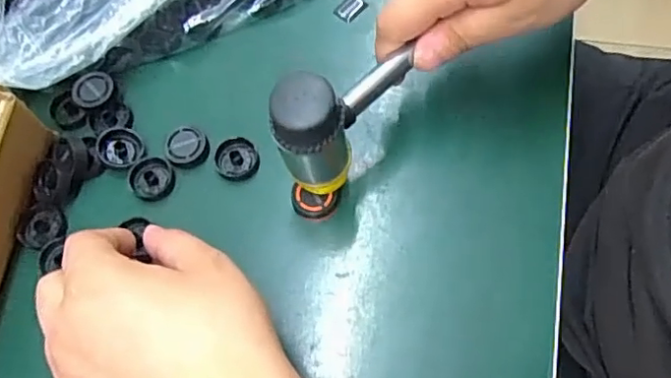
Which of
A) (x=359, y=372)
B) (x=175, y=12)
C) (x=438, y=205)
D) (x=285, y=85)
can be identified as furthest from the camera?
(x=175, y=12)

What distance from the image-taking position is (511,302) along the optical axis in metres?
0.308

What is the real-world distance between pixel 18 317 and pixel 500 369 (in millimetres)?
257

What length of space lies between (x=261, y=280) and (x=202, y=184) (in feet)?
0.229

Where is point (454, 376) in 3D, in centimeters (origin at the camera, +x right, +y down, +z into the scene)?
(5.9, 9.3, 29.6)

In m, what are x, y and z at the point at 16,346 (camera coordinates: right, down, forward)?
(-0.170, 0.084, 0.318)

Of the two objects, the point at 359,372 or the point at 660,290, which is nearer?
the point at 359,372

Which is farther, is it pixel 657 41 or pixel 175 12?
pixel 657 41

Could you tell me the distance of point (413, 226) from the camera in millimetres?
326

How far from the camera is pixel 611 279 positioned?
0.391 metres

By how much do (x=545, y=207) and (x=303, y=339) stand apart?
0.149 metres

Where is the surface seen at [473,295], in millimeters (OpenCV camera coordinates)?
(72, 56, 311)

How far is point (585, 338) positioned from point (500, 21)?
0.796 ft

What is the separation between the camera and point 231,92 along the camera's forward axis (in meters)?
0.373

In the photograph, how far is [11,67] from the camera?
0.333 metres

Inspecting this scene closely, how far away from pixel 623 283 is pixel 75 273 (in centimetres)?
32.1

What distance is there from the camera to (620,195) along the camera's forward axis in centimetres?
41.2

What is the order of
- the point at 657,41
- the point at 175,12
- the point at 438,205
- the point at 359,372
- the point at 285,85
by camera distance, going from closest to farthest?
the point at 285,85 → the point at 359,372 → the point at 438,205 → the point at 175,12 → the point at 657,41

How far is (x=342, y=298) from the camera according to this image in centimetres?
31.4

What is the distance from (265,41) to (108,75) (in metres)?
0.099

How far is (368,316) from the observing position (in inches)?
12.19

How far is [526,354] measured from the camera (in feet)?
0.972

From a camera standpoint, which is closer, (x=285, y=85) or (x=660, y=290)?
(x=285, y=85)
